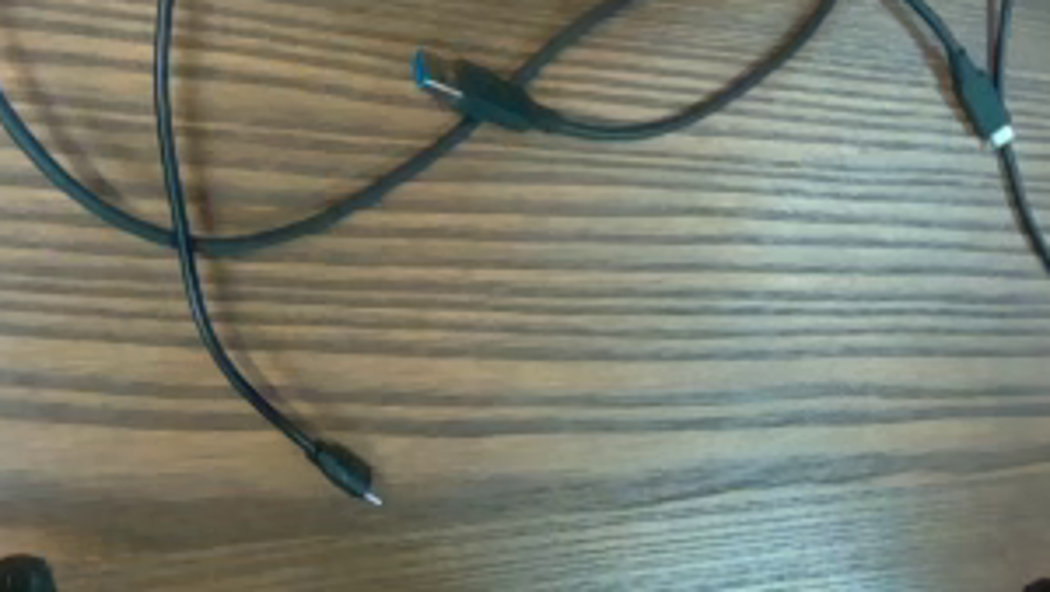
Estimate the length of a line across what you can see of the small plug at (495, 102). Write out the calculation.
Actual span ≈ 4.2 cm
Opposite edges: (413, 61), (541, 125)
Apparent span = √((541 − 413)² + (125 − 61)²) = 143 px
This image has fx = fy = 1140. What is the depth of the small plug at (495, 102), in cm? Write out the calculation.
Depth = focal length × actual span ÷ apparent span = 1140 × 4.2 ÷ 143 = 33.5 cm
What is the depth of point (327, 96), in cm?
31.1
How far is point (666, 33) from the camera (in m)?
0.351
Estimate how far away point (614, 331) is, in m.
0.352
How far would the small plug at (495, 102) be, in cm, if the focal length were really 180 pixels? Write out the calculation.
Depth = focal length × actual span ÷ apparent span = 180 × 4.2 ÷ 143 = 5.3 cm
